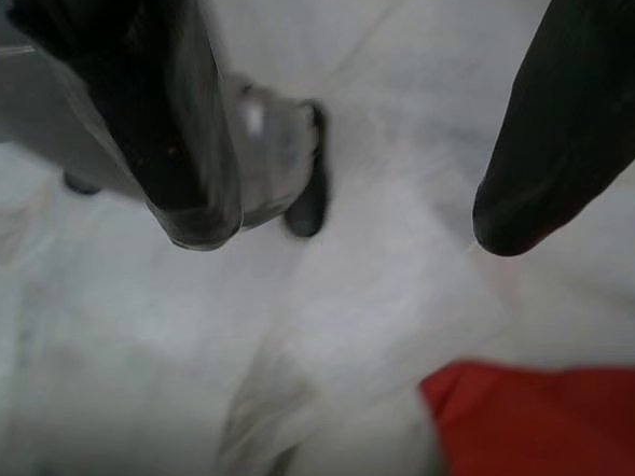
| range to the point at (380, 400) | 64.8 cm. |
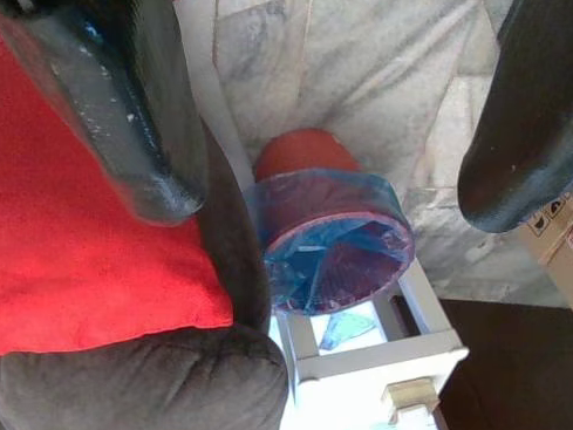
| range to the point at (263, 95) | 81.5 cm. |
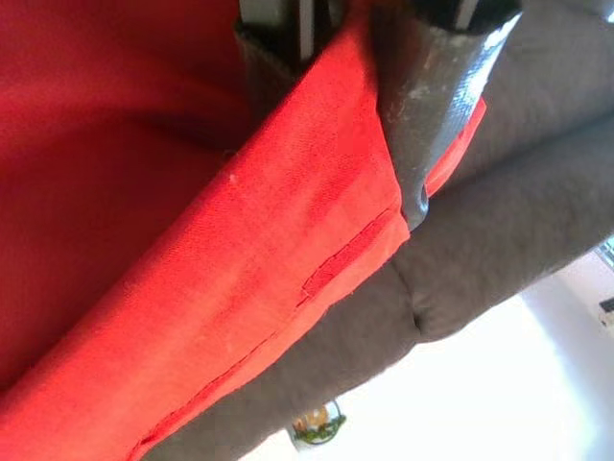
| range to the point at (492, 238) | 62.8 cm. |
